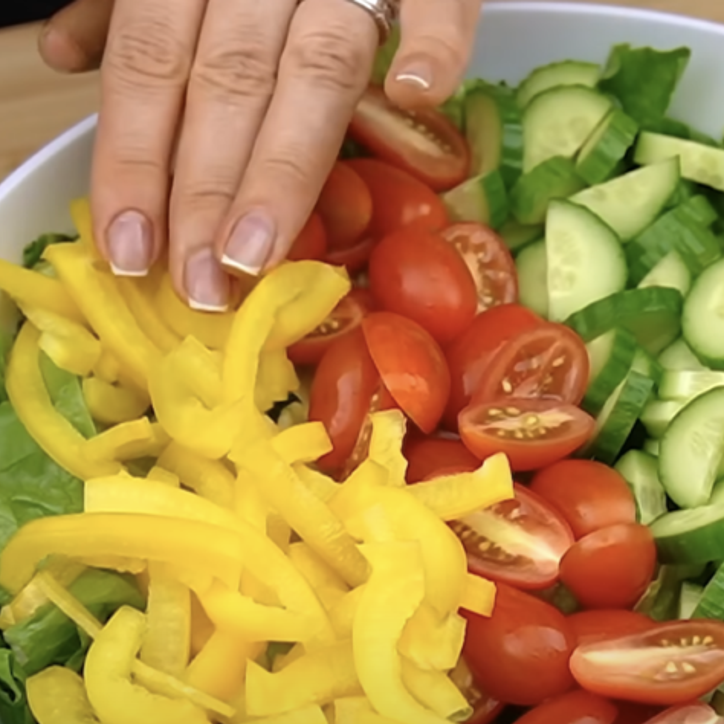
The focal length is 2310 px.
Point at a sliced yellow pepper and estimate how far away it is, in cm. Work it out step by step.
Location: (46, 411)
Edge pixels: (14, 339), (86, 478)
Span in pixels = √((86 - 14)² + (478 - 339)²) = 157 px
True span ≈ 3.5 cm
Distance = focal length · true span / span in pixels = 2310 · 3.5 / 157 = 51.5 cm
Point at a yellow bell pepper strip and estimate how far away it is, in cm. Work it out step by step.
Location: (121, 544)
Edge pixels: (5, 547), (242, 544)
Span in pixels = √((242 - 5)² + (547 - 544)²) = 237 px
True span ≈ 4.8 cm
Distance = focal length · true span / span in pixels = 2310 · 4.8 / 237 = 46.8 cm
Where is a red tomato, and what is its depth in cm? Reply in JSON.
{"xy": [662, 662], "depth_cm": 47.8}
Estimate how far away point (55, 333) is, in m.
0.518
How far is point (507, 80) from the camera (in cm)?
60.4
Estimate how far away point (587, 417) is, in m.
0.517
